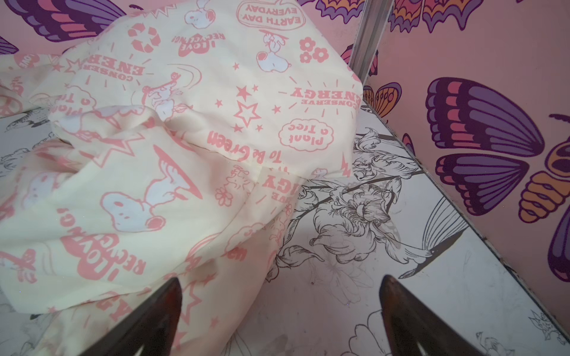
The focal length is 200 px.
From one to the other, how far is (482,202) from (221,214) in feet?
1.017

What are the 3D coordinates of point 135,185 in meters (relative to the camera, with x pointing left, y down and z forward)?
(0.090, 0.006, 0.124)

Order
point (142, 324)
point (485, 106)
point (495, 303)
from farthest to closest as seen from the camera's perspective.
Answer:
point (485, 106) > point (495, 303) > point (142, 324)

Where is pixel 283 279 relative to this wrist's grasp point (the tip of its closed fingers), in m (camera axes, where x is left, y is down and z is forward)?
(-0.002, 0.033, 0.077)

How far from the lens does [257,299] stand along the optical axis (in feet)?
0.531

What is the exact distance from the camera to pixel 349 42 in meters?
0.412

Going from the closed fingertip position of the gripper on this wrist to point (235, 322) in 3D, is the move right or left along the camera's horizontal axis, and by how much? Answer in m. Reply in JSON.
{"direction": "left", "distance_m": 0.033}

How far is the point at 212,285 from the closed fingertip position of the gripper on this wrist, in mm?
71

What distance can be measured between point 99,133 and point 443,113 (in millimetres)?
388

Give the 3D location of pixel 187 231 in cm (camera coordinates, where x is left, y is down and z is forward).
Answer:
(6.1, 3.4, 13.1)

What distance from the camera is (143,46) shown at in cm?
20.8

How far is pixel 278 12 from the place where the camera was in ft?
0.732

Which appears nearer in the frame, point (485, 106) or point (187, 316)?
point (187, 316)

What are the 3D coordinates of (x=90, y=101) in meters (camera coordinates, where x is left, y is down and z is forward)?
(0.182, -0.065, 0.191)

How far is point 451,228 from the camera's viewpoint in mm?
209

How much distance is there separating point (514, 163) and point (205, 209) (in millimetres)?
313

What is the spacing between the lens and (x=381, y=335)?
0.150 metres

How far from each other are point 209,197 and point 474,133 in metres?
0.314

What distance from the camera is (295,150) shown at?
0.177 meters

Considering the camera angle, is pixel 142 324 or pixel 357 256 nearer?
pixel 142 324

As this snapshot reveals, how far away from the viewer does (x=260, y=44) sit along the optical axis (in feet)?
0.690

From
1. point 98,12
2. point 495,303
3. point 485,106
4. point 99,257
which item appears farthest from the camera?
point 98,12

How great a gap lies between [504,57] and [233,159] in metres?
0.301

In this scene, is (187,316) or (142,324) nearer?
(142,324)

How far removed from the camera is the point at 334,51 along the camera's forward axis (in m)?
0.214

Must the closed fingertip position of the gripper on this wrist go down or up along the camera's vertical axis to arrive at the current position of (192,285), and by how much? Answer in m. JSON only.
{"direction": "down", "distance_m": 0.020}

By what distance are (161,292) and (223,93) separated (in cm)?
16.3
